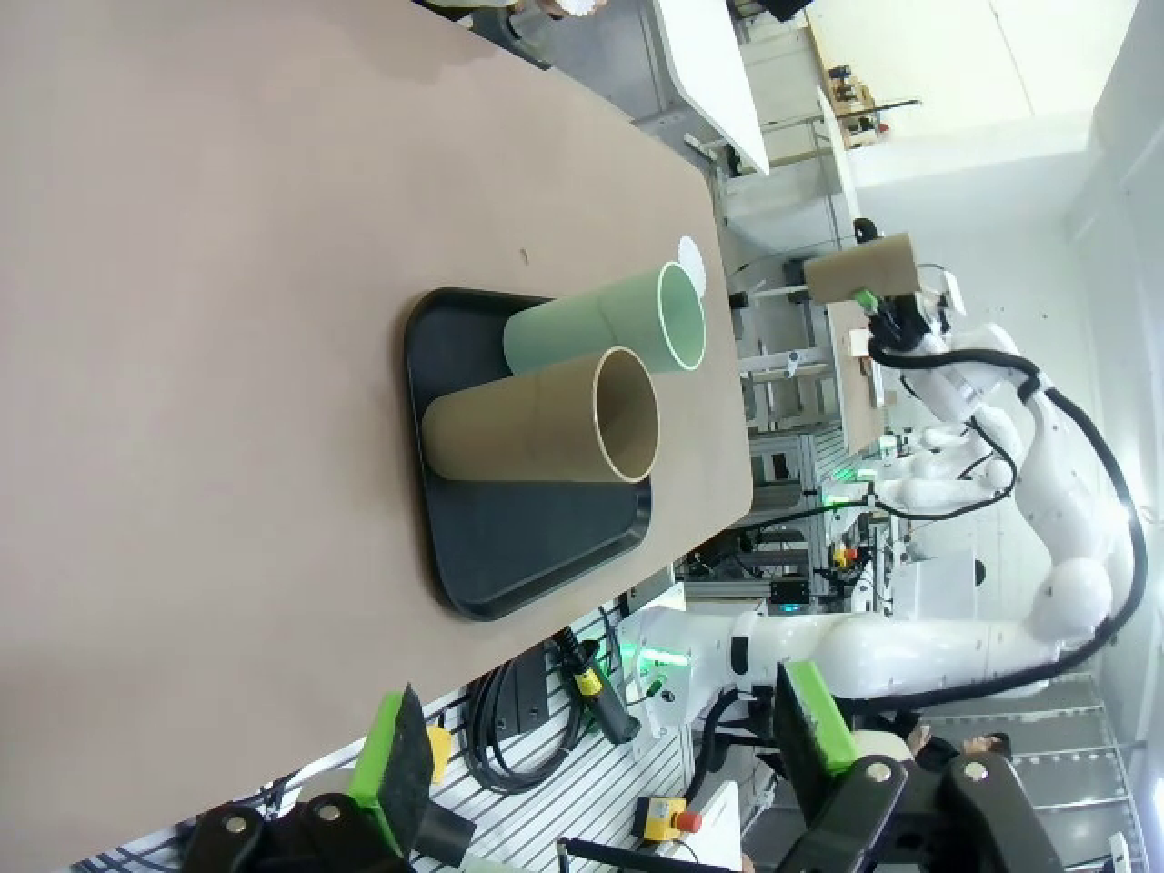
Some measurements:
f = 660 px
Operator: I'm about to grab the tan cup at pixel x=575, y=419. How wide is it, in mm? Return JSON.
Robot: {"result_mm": 72}
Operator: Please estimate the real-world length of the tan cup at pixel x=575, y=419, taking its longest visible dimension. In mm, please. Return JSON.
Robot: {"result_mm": 169}
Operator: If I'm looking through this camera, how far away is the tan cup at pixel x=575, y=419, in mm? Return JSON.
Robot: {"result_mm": 387}
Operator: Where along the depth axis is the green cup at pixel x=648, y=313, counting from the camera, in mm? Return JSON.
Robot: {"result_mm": 477}
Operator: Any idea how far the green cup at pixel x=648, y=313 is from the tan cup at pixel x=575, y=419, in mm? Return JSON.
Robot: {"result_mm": 132}
